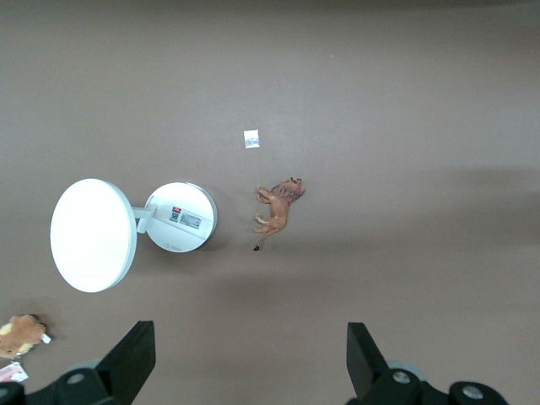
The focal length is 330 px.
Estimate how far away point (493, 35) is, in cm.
54.5
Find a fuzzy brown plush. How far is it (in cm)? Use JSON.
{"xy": [23, 332], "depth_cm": 56.5}
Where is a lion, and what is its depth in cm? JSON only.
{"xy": [289, 190], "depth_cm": 55.1}
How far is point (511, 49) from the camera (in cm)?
54.7
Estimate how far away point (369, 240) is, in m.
0.578
